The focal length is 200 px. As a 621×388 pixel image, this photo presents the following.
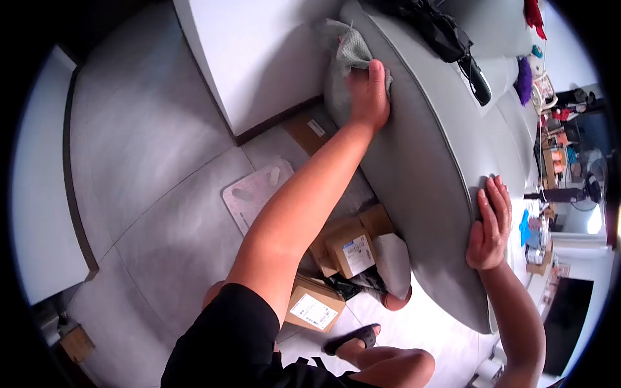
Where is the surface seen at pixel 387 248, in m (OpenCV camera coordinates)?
(0.214, 0.146, 0.568)

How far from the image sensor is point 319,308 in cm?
50.9

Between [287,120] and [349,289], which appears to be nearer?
[349,289]

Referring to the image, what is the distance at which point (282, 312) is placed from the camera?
23.1 cm

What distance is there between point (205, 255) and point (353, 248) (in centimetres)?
56.0

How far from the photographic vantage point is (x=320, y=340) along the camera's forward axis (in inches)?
28.20

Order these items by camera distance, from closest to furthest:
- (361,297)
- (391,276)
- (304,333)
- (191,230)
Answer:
(391,276)
(191,230)
(304,333)
(361,297)

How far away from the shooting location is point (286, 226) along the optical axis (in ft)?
0.90

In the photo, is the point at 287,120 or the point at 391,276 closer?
the point at 391,276

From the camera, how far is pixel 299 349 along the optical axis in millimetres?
702

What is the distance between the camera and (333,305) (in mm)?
518

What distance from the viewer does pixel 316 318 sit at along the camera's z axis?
50.4 cm

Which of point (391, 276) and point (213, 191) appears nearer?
point (391, 276)

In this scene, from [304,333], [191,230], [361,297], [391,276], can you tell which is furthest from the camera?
[361,297]

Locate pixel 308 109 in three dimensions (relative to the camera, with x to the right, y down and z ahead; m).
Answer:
(-0.036, -0.377, 0.759)

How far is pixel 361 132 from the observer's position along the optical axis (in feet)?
0.98

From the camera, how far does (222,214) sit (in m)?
0.68

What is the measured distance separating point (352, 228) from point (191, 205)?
58.1cm

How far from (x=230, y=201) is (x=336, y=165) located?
0.51 m

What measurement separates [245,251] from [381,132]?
314mm

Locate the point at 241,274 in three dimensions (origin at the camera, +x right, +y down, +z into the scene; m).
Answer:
(-0.100, 0.099, 0.238)

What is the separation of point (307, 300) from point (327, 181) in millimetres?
374

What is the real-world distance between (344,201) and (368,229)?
16.1 centimetres
